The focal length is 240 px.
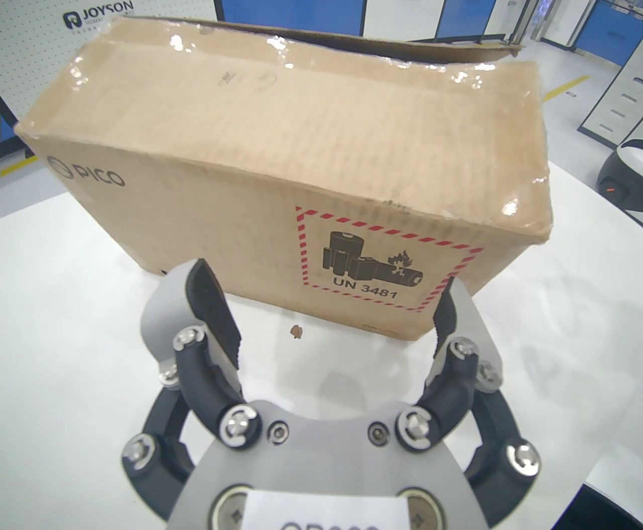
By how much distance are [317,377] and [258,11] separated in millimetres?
2587

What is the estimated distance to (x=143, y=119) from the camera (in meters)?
0.128

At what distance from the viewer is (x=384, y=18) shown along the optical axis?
2325 mm

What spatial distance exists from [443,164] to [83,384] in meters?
0.324

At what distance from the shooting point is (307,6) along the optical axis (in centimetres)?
186.5

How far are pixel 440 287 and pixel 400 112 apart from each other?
0.107m

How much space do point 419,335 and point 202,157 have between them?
21.7cm

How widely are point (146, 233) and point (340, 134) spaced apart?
173 mm

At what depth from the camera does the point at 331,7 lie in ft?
6.499

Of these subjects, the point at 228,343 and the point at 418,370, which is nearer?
the point at 228,343

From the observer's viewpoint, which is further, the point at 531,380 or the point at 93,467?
the point at 531,380

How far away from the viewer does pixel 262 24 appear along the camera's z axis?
1787mm

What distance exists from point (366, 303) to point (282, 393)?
0.107 metres

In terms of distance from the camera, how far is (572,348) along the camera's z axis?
246 mm

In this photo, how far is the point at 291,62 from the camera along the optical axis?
0.150 metres

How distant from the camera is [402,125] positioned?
0.128 meters

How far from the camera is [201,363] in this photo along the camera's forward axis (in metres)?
0.073

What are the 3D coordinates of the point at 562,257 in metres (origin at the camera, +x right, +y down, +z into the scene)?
(0.325, -0.011, 0.314)

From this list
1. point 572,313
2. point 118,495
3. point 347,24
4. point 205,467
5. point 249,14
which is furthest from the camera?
point 347,24

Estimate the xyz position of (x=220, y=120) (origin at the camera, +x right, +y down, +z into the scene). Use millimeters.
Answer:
(-59, -80, 129)

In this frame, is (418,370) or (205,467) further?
(418,370)

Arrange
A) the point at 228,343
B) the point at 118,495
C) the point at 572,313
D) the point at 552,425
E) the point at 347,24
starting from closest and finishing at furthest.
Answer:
the point at 228,343 < the point at 118,495 < the point at 552,425 < the point at 572,313 < the point at 347,24

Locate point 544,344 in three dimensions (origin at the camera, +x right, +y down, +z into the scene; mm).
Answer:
(237, 86, 248)
